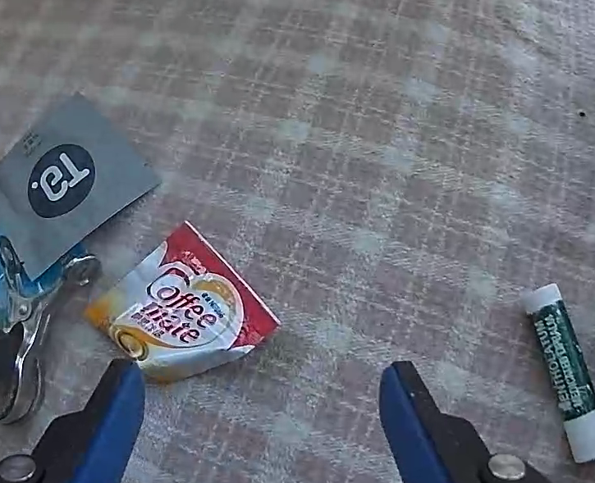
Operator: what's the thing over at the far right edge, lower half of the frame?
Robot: It's a green and white tube that looks like a lip balm stick.
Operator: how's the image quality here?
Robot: A bit soft and grainy, but usable.
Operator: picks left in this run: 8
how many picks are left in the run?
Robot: 8 picks
Operator: Please determine how far apart pixel [121, 6] and the tube at [567, 372] are.
Robot: I get 11.3 inches.
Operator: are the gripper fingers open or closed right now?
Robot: The gripper fingers are open, with a gap between them.
